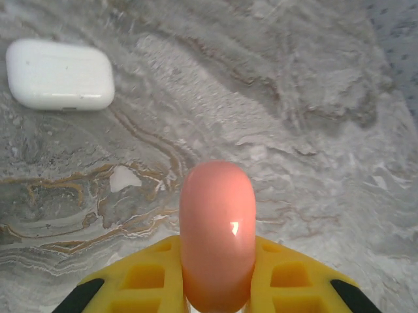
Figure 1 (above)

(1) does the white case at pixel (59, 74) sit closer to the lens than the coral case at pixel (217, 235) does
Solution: No
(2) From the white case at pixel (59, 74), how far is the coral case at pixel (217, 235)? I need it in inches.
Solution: 5.8
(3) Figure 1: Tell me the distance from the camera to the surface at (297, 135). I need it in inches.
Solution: 11.6
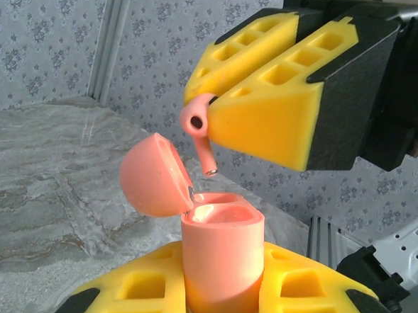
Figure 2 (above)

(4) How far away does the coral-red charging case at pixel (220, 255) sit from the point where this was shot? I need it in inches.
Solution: 2.4
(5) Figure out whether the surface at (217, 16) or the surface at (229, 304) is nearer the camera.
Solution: surface at (229, 304)
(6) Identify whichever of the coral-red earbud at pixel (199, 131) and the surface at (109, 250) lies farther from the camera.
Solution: surface at (109, 250)
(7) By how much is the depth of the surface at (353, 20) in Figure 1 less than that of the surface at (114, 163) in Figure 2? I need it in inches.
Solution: 4.2
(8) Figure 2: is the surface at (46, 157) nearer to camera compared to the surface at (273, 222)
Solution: Yes
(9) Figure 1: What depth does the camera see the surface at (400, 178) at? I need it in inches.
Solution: 16.0
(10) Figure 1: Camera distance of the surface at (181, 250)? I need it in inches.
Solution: 2.6
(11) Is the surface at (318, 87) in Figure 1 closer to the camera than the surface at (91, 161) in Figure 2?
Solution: Yes
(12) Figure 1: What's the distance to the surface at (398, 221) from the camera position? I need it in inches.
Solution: 14.4
